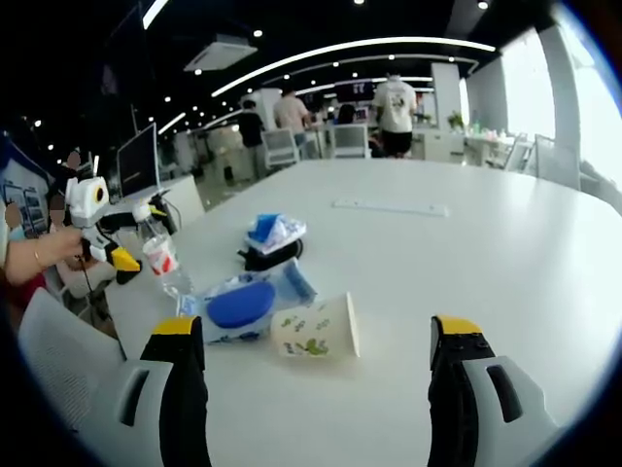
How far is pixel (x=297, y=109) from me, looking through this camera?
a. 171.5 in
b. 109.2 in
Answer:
b
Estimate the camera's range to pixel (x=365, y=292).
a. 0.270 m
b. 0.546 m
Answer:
a
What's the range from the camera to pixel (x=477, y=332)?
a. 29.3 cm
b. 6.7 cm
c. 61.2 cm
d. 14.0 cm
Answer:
b
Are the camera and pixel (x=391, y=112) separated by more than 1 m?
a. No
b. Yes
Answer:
b
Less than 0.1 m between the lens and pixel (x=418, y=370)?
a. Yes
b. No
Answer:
b
